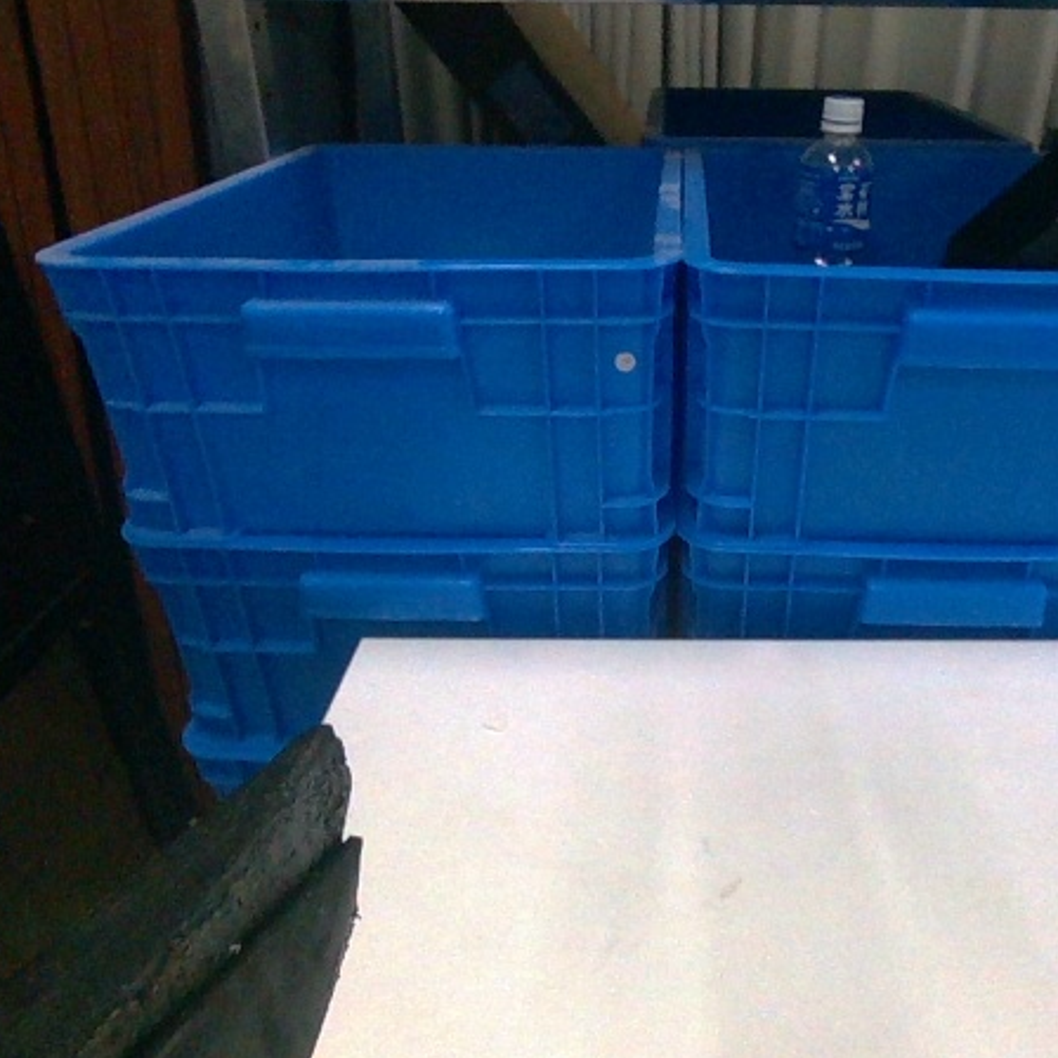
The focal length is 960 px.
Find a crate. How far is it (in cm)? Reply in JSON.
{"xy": [348, 341], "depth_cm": 45.7}
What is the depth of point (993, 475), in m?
0.519
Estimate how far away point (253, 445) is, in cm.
50.2
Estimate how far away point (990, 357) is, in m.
0.468
